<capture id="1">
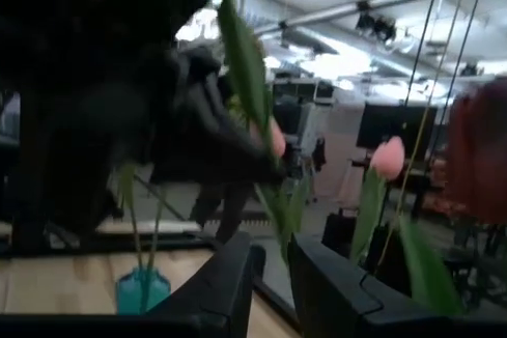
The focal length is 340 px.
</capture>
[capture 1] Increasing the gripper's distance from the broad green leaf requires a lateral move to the left.
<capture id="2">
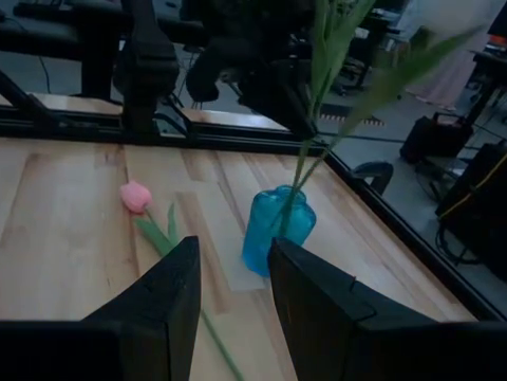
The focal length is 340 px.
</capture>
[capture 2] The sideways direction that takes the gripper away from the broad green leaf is right.
